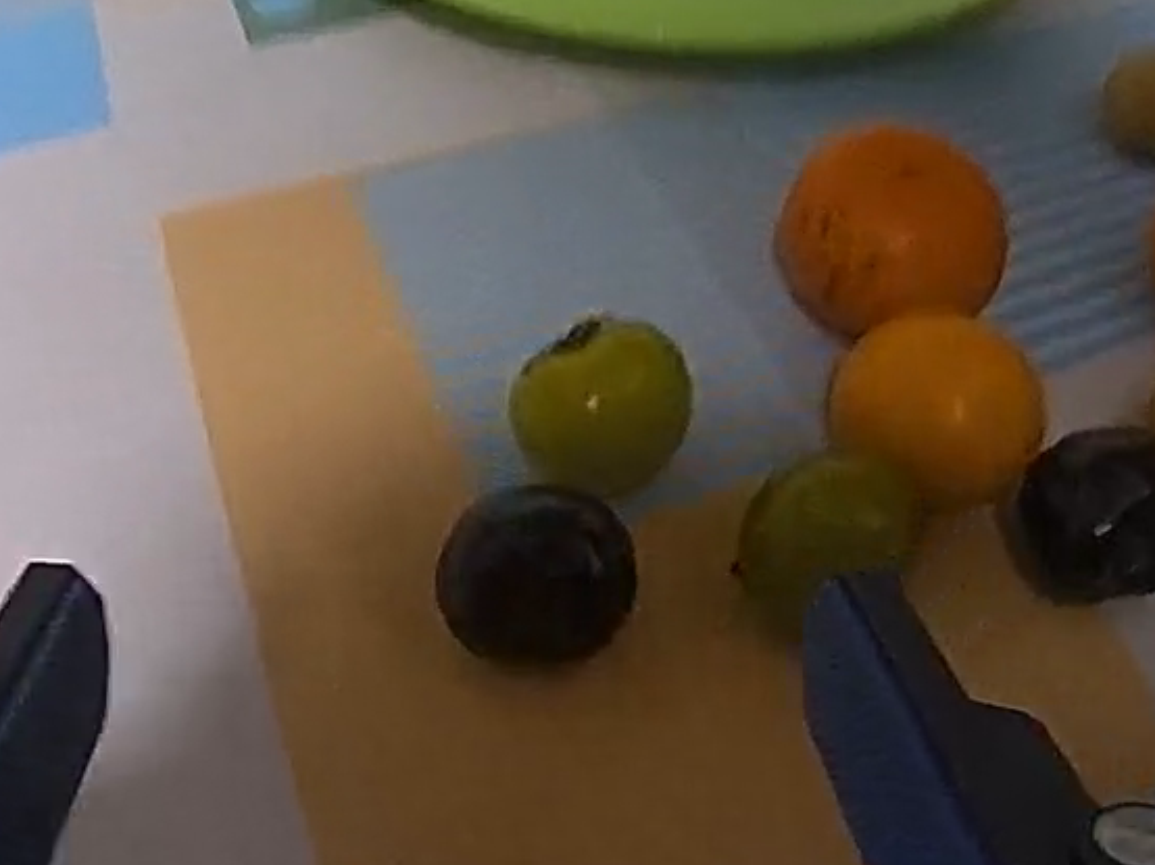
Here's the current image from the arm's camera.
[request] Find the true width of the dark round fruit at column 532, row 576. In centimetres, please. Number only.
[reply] 2.9
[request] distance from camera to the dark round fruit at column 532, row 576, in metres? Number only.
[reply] 0.175
